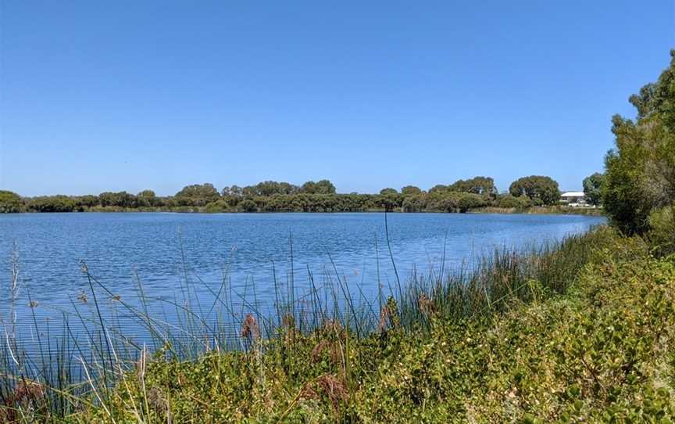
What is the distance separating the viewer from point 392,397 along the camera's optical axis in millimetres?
3270

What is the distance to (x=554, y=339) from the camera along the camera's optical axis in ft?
10.9

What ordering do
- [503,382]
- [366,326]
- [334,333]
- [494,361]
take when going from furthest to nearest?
[366,326]
[334,333]
[494,361]
[503,382]

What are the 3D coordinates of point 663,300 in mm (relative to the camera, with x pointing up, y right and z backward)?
(-624, 2295, -3607)

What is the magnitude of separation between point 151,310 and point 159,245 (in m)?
15.3

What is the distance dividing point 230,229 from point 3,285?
2578 cm

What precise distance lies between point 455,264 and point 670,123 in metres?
6.40

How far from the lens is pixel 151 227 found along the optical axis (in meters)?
39.1

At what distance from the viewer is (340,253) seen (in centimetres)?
1919

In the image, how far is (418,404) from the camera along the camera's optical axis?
11.5ft

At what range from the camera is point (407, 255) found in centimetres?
1838

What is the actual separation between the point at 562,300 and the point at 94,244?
21385 mm

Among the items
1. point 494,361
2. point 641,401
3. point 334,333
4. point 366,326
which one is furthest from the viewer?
point 366,326

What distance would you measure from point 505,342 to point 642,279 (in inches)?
111

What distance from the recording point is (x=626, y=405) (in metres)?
2.18

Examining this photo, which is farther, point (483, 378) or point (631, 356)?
point (483, 378)

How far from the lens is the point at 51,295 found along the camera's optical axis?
1066 cm

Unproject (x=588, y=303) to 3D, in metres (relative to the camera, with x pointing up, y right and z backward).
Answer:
(-1.03, 2.83, -5.78)

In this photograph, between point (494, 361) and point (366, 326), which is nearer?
point (494, 361)

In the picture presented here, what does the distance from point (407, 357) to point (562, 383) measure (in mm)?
1042

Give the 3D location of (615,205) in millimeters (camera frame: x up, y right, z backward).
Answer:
(194, 8099, -14953)

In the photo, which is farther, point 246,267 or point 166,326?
point 246,267

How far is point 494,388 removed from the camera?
2.88m
